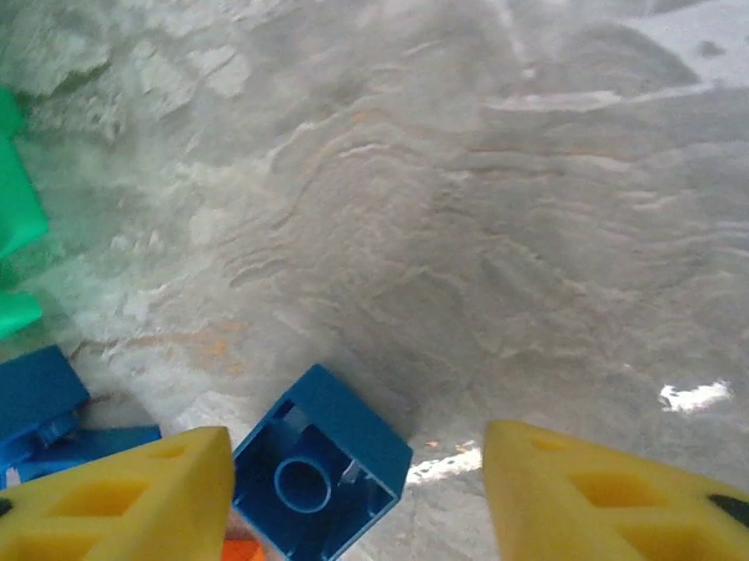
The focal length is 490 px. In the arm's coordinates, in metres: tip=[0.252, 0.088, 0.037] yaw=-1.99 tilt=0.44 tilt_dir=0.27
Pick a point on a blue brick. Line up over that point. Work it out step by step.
Blue brick: pixel (321, 467)
Spot straight below the gripper: (388, 396)
Gap right in the image ~ -0.011 m
Gap up in the image ~ -0.009 m
Image right, in the arm's axes = (cos(yaw), sin(yaw)) = (cos(-1.99), sin(-1.99)) = (-0.407, -0.913)
Image up, in the arm's axes = (-sin(yaw), cos(yaw)) = (0.913, -0.407)
Move = gap right * image right + gap up * image up = -0.011 * (-0.407, -0.913) + (-0.009) * (0.913, -0.407) = (-0.004, 0.014) m
Target = tip + move = (0.252, 0.088) + (-0.004, 0.014) = (0.248, 0.102) m
Distance to move = sqrt((-0.004)**2 + 0.014**2) = 0.015 m
Lined up already (within 0.02 m)? 0.015 < 0.02, so yes
